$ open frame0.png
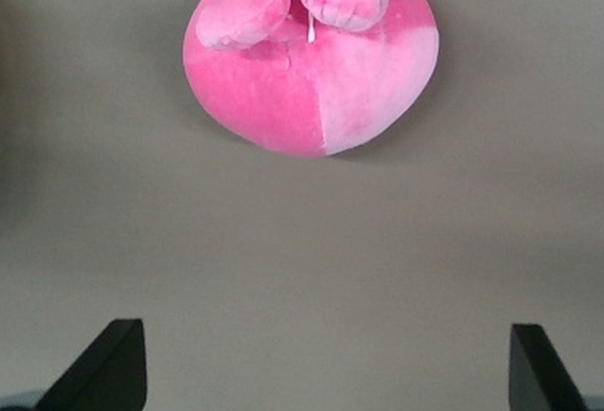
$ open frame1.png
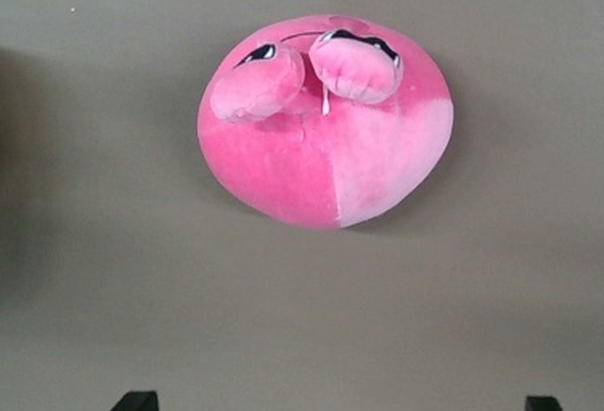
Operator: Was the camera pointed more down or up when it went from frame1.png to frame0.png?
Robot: Down.
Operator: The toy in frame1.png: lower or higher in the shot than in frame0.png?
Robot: Lower.
